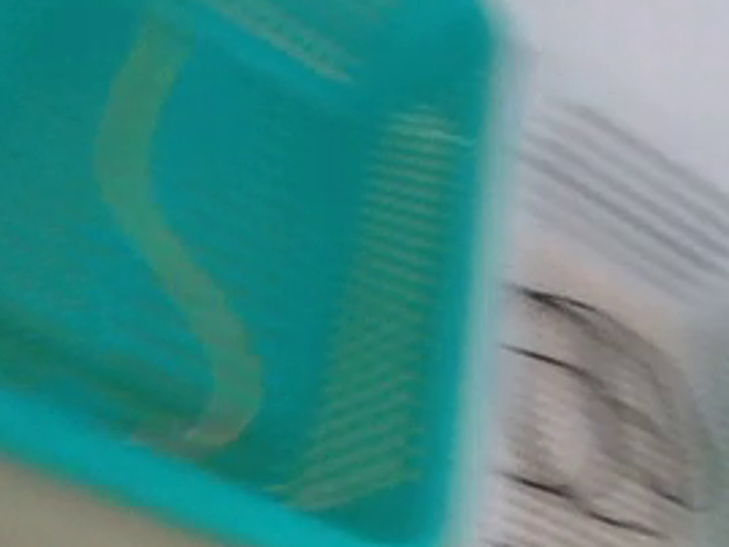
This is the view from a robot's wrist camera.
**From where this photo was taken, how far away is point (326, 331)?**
520 millimetres

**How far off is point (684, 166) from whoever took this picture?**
627 millimetres

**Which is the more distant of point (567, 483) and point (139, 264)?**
point (567, 483)

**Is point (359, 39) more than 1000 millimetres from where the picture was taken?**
no

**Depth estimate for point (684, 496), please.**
624 millimetres

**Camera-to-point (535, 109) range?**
602 millimetres

